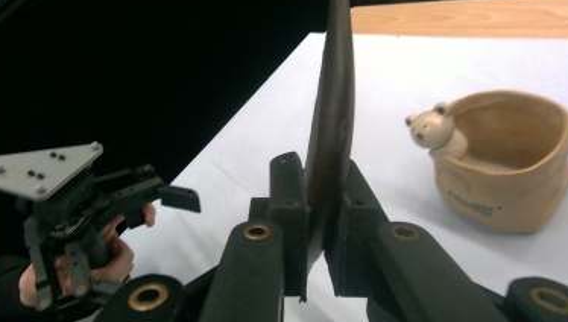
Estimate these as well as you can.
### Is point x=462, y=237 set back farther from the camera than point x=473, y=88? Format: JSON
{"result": false}

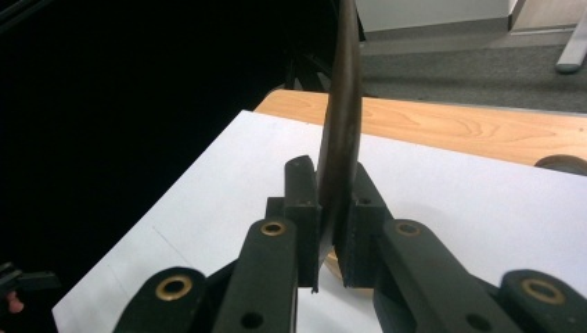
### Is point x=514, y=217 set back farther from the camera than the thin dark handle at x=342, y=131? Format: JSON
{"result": true}

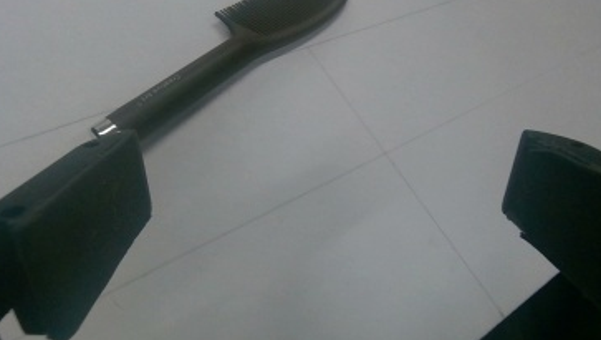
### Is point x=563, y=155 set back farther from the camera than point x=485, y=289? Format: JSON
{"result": false}

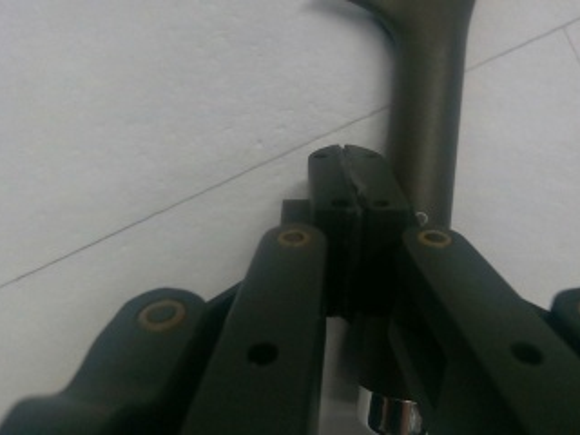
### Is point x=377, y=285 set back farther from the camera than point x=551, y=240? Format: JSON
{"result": false}

